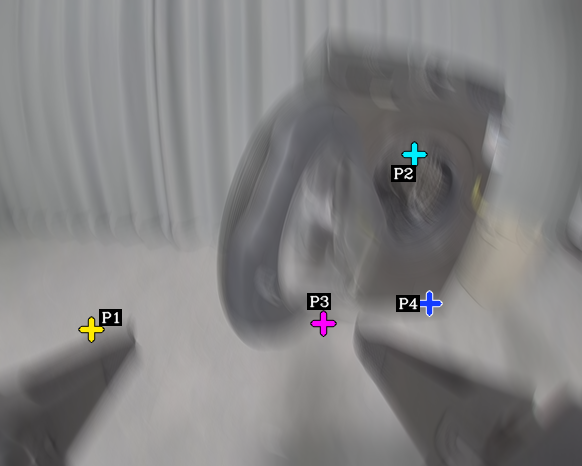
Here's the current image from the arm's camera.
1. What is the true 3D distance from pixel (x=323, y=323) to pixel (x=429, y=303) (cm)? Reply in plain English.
The distance is about 44.8 cm.
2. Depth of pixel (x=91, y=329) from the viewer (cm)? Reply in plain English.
Looks like 60.0 cm.
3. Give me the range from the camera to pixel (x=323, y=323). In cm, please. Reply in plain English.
About 81.1 cm from the camera.
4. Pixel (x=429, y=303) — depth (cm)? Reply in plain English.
It's 87.8 cm away.
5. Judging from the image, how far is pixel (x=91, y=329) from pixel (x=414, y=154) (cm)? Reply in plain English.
roughly 141.0 cm
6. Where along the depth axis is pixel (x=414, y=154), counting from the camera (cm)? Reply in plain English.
Roughly 90.7 cm from the viewpoint.
